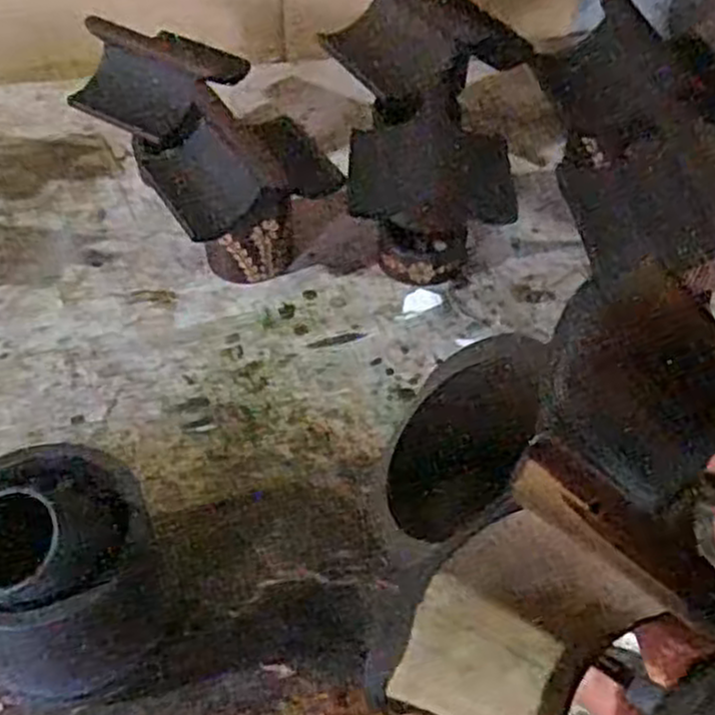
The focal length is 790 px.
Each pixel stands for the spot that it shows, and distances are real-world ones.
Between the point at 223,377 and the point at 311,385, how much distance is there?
0.07 meters

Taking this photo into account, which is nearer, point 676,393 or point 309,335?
point 676,393

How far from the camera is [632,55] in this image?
65.2cm

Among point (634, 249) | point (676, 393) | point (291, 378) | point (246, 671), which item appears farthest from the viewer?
point (634, 249)

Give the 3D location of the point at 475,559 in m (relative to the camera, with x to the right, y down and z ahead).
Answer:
(0.031, 0.054, 0.208)

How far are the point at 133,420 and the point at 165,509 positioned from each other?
0.285 feet

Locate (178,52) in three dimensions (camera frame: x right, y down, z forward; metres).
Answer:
(-0.145, -0.246, 0.643)

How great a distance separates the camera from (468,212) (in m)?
0.67

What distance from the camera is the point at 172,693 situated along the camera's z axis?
425 millimetres

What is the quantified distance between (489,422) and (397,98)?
0.47 meters

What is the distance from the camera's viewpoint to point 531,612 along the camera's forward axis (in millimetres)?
225

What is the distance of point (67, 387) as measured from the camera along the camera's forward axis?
1.855 feet

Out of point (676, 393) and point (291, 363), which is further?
point (291, 363)

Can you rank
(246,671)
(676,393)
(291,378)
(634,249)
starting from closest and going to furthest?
(676,393)
(246,671)
(291,378)
(634,249)

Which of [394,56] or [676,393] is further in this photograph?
[394,56]

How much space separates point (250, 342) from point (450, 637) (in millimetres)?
413

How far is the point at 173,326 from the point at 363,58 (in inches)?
10.88

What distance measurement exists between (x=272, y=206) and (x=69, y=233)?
7.21 inches

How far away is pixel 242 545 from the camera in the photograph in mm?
485

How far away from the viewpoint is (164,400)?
0.56 metres

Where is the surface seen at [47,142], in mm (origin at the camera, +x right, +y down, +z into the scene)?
(-297, -205, 755)

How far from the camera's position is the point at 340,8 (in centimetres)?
81.7

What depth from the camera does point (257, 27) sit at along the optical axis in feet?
2.72
